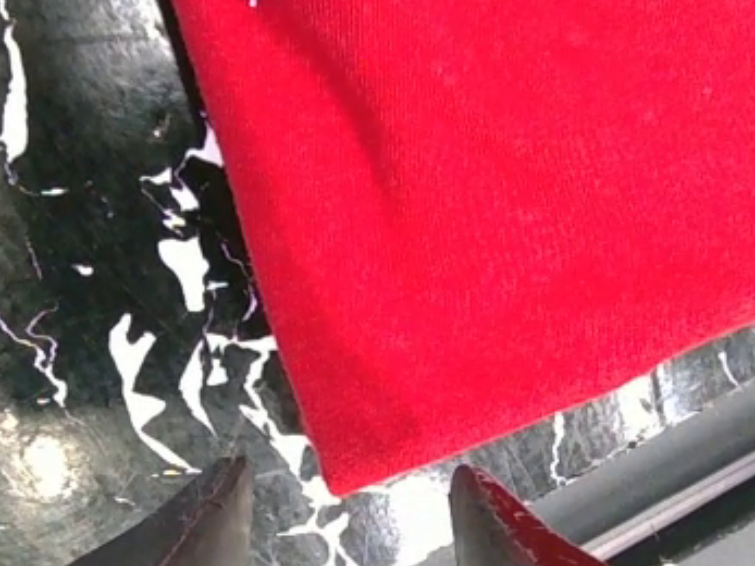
Give the distance from the end effector fingertips to the red cloth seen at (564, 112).
Options: 74 millimetres | 149 millimetres
74 millimetres
